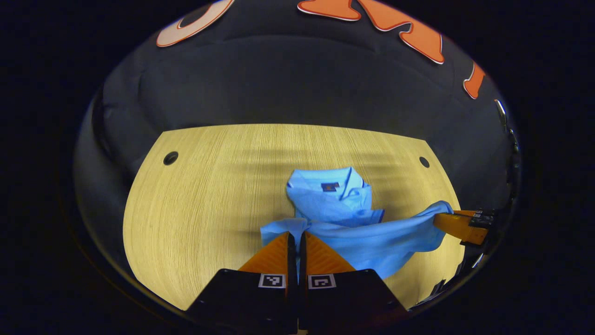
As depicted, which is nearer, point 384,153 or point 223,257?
point 223,257

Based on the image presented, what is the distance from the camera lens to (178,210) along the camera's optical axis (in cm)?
27.6

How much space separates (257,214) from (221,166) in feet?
0.61

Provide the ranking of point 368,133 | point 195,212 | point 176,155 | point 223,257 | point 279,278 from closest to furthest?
point 279,278, point 223,257, point 195,212, point 176,155, point 368,133

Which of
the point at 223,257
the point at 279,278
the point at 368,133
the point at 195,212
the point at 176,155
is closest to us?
the point at 279,278

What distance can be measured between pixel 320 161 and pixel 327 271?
347 mm

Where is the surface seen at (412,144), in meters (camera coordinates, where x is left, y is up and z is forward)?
(-0.474, 0.121, 0.472)

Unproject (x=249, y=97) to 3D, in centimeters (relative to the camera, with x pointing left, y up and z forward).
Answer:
(12.3, 21.5, 32.8)

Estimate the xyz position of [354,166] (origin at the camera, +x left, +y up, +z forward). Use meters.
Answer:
(-0.160, 0.014, 0.394)

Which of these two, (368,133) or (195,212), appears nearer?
(195,212)

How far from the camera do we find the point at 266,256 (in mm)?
95

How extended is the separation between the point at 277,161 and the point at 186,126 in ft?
1.18

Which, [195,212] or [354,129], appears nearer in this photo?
[195,212]

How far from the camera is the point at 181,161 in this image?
36.7cm

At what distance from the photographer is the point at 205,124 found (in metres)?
0.40

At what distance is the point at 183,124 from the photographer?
0.37 meters

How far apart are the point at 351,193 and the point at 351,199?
1.8 cm

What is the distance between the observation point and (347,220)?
0.916ft

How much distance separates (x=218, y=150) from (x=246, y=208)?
22.9 cm

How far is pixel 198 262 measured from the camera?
0.21m

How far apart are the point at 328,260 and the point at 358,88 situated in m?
0.40

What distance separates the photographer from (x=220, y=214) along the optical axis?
11.41 inches

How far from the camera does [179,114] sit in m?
0.33
